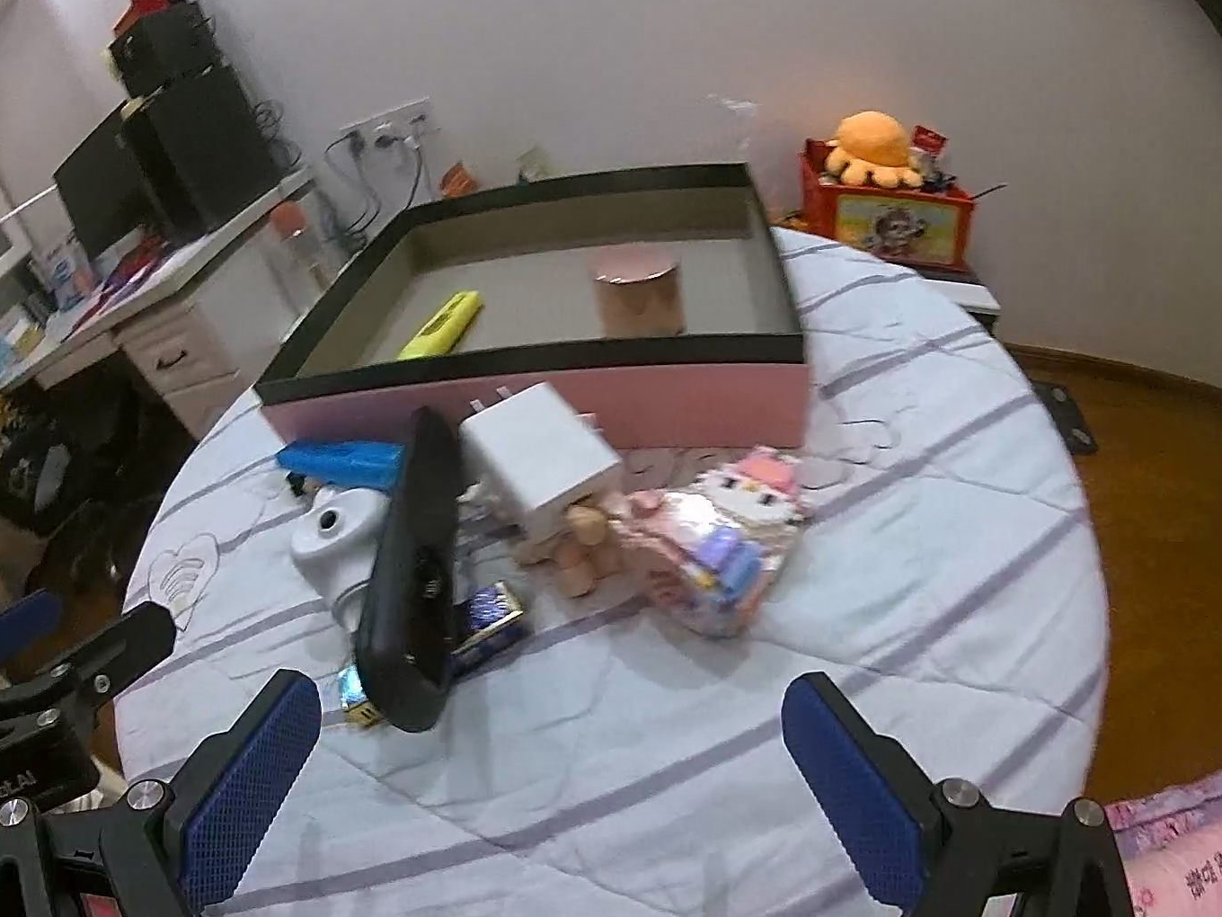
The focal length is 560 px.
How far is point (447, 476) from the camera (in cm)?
23.3
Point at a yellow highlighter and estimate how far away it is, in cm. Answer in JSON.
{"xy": [442, 324], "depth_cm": 33.1}
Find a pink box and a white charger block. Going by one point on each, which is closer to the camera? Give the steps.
Pink box: at (649, 389), depth ≈ 22.6 cm
White charger block: at (541, 461), depth ≈ 19.3 cm
Compare the depths: 19.3 < 22.6
Answer: white charger block
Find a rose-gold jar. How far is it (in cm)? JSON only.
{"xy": [640, 295], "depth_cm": 24.8}
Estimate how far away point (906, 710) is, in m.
0.15
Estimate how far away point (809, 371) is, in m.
0.20
